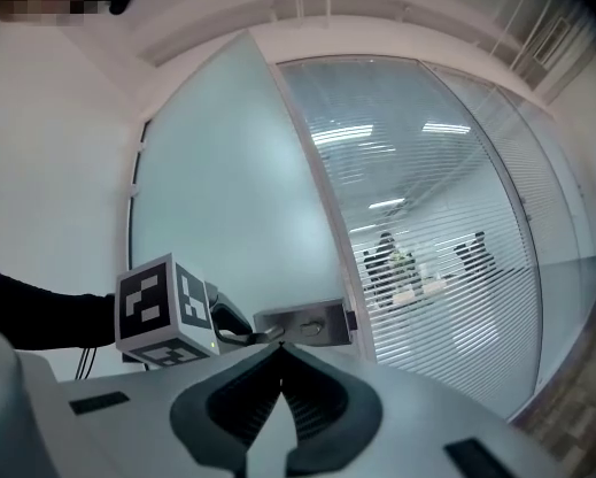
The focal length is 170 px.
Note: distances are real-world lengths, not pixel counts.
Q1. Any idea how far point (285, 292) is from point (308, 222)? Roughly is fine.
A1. 10 inches

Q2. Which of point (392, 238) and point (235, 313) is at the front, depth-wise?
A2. point (235, 313)

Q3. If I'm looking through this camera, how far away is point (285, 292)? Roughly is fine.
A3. 21 inches

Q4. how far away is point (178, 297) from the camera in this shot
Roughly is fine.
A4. 4 inches

